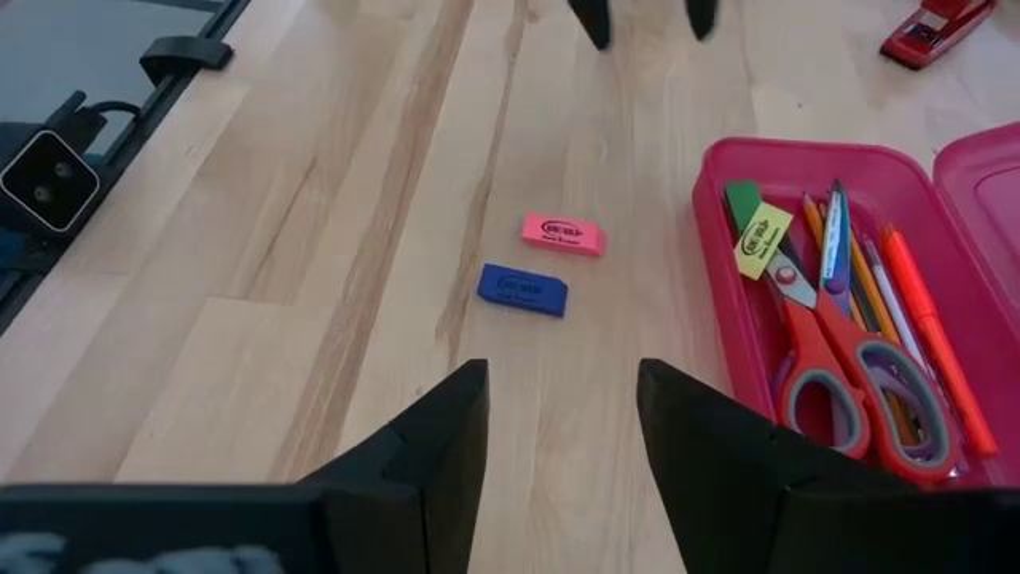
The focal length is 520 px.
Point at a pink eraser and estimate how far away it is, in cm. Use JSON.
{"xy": [561, 233], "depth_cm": 31.4}
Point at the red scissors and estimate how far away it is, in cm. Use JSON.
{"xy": [851, 361], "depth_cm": 25.3}
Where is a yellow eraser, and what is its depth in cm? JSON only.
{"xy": [756, 247], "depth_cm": 29.9}
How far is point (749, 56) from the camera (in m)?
0.432
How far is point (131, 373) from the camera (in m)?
0.257
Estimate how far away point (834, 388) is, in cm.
24.7
